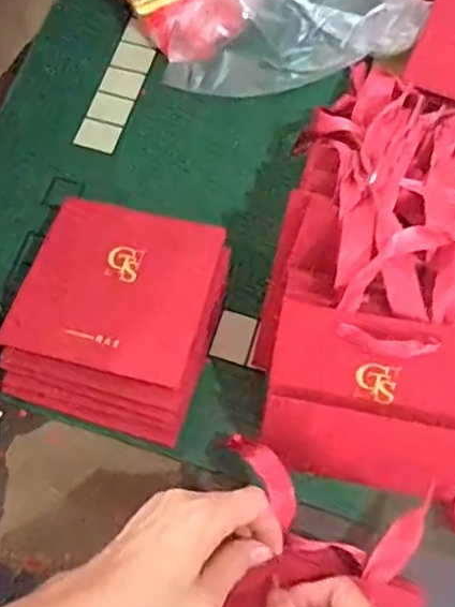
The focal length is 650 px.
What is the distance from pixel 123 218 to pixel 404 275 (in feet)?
0.75

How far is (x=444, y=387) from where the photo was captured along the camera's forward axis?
0.43 m

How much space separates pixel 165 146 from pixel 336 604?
38.9 cm

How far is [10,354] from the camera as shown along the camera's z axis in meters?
0.48

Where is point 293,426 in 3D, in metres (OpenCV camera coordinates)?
(0.048, 0.089, 0.483)

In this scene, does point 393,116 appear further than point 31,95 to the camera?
No

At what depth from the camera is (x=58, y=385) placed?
1.596 feet

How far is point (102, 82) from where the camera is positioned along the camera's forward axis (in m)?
0.60

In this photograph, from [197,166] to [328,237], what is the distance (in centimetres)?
18.6

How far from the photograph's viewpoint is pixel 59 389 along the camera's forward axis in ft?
1.60

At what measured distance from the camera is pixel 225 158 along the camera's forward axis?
0.58 meters

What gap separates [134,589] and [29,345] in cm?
19.6

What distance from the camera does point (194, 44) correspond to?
1.952ft

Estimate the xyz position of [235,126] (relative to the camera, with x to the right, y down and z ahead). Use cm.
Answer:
(0.7, -16.4, 58.8)

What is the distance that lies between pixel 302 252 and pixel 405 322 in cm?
8.7

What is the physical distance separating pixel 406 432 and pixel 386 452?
22 millimetres

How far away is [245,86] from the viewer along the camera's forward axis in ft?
1.95

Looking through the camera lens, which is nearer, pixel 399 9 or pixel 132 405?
pixel 132 405

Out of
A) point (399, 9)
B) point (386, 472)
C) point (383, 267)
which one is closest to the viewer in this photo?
point (383, 267)

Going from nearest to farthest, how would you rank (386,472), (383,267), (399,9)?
1. (383,267)
2. (386,472)
3. (399,9)

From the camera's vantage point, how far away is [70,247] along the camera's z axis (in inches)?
19.95

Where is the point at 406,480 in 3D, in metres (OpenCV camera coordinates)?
(0.124, 0.123, 0.469)

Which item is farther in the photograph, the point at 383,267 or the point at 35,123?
the point at 35,123
